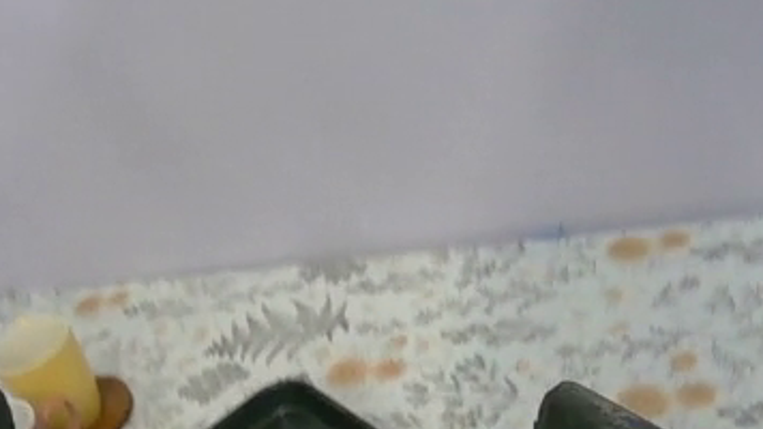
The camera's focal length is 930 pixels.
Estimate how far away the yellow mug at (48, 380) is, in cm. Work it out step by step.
Real span: about 10.9 cm
Edges: (18, 320), (67, 418)
Span in the image = sqrt((67 - 18)^2 + (418 - 320)^2) = 110 px
Distance from the camera = focal length * real span / span in the image = 930 * 10.9 / 110 = 92.2 cm
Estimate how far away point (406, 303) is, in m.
0.92
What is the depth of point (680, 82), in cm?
80.5
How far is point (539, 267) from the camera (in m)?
0.90
